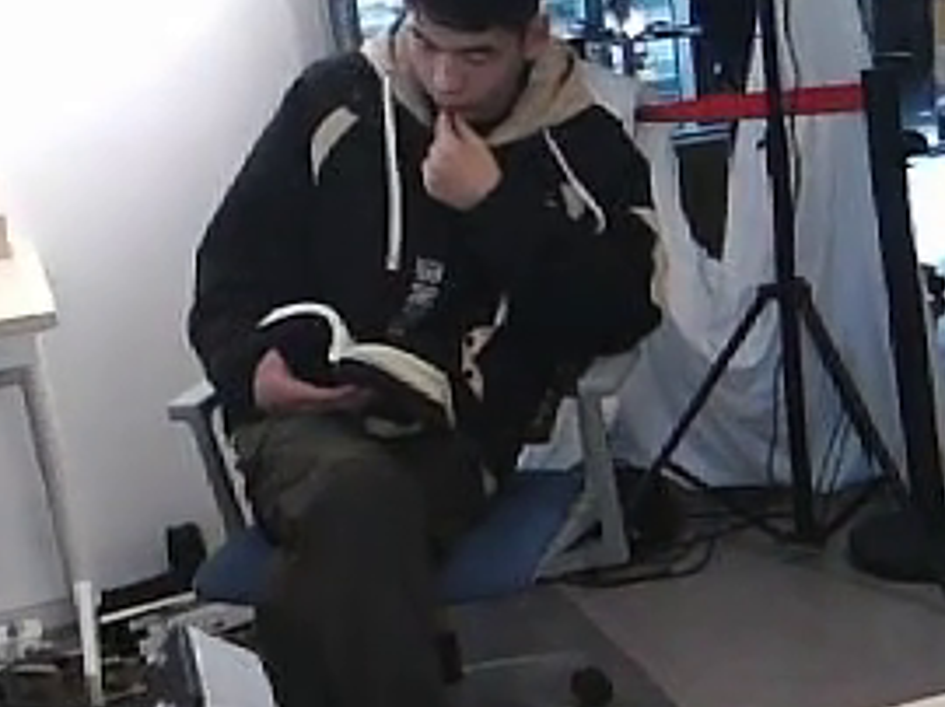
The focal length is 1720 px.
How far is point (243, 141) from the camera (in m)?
3.191
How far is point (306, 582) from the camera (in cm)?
201.6
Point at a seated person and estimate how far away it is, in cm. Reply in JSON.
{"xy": [418, 320], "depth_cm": 227.3}
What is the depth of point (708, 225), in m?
3.318
